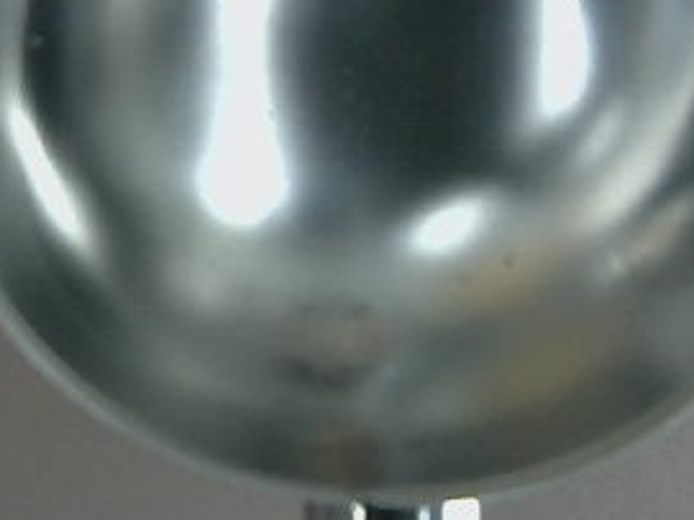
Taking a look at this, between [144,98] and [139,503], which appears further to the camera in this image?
[139,503]

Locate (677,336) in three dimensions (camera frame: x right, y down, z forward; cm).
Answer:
(3.7, 0.9, 13.6)

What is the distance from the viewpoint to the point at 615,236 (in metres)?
0.134

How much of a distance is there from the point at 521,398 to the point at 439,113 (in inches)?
1.26

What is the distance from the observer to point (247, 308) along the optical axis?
127 mm

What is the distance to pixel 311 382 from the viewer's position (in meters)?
0.124

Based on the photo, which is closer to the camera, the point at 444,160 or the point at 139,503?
the point at 444,160

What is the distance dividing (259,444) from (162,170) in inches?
1.22

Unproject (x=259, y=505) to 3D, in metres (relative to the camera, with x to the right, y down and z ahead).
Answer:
(-0.033, 0.091, 0.443)

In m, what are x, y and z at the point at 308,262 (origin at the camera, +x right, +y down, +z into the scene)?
(-0.004, 0.000, 0.128)

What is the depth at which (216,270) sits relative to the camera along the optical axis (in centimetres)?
12.7

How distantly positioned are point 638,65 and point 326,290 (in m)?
0.043

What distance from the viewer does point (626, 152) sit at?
0.134m

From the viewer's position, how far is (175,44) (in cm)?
12.6

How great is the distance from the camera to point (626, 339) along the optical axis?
0.438 ft

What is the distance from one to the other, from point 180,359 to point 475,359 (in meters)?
0.031

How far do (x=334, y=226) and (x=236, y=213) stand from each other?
1.1 cm

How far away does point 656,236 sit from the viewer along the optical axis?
0.135m

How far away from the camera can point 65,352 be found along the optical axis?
4.89 inches
